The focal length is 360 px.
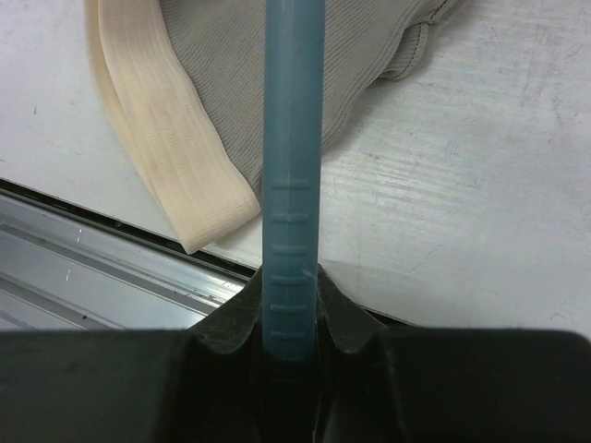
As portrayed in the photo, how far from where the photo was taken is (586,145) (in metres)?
0.132

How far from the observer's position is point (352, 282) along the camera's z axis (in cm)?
14.8

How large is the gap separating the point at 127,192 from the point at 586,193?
0.195 metres

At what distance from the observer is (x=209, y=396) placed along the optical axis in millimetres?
51

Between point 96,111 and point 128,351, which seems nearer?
point 128,351

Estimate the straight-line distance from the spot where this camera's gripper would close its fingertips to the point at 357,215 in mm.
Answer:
36

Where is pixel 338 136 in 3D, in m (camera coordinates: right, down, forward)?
(0.019, -0.036, 0.154)

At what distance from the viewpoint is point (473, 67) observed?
0.145 meters

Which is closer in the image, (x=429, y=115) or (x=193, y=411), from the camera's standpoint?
(x=193, y=411)

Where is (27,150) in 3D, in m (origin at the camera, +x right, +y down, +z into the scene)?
(-0.148, -0.039, 0.200)

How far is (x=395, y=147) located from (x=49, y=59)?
0.197 meters

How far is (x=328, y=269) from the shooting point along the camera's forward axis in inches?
5.98

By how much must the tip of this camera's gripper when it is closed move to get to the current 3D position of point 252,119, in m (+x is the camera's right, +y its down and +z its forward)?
(-0.015, -0.063, 0.010)

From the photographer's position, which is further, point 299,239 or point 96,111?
point 96,111

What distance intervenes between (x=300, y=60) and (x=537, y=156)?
11.5cm

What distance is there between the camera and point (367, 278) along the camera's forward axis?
0.147 m

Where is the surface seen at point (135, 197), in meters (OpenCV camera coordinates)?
(-0.078, -0.011, 0.178)

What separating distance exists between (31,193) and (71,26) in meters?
0.096

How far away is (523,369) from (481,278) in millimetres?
117

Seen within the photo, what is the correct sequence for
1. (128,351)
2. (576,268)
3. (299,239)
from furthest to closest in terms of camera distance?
(576,268) > (299,239) > (128,351)

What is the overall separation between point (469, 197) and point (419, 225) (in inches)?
0.85

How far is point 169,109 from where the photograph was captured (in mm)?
161

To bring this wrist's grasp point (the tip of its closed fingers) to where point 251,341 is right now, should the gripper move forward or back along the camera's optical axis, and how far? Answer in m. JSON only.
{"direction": "back", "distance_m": 0.076}

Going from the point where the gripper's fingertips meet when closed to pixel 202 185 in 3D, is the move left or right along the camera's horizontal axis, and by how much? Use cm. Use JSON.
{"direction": "left", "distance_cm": 3.6}

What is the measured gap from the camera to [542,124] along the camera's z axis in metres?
0.136

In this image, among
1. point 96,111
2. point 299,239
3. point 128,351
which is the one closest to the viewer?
point 128,351

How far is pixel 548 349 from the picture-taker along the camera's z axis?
0.032 m
